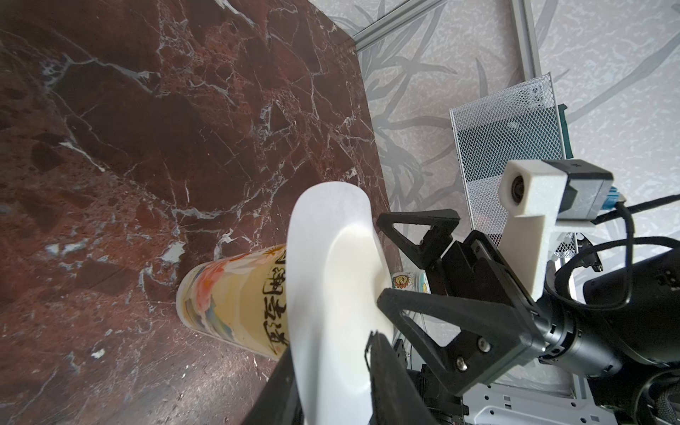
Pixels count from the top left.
The estimated depth of point <491, 280> from the camera is 17.4cm.
The estimated depth of point <189, 307> from the camera is 19.2cm.
The estimated depth of point <460, 384> from the camera is 15.4cm.
The estimated depth of point <492, 378> from the camera is 14.6cm.
The estimated depth of point <158, 164> from the camera is 21.3cm.
